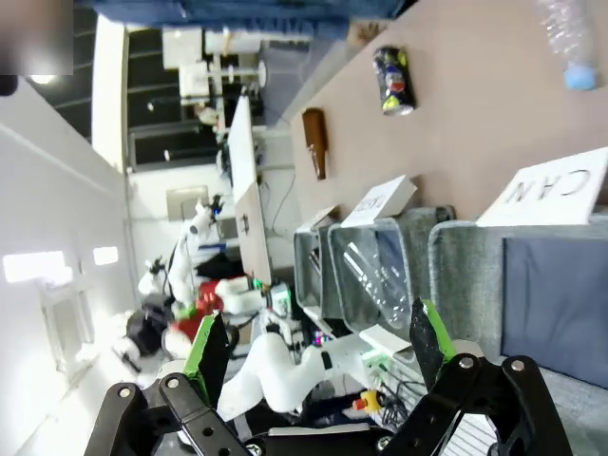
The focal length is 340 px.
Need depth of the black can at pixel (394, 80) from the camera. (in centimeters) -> around 50.9 centimeters
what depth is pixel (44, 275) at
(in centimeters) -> around 224.4 centimeters
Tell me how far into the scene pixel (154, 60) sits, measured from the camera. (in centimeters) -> around 536.7 centimeters
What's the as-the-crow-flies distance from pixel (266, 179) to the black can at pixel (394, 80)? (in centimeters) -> around 262.5 centimeters
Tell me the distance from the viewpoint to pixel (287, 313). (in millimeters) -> around 2104 millimeters
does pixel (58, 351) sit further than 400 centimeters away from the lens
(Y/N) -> N
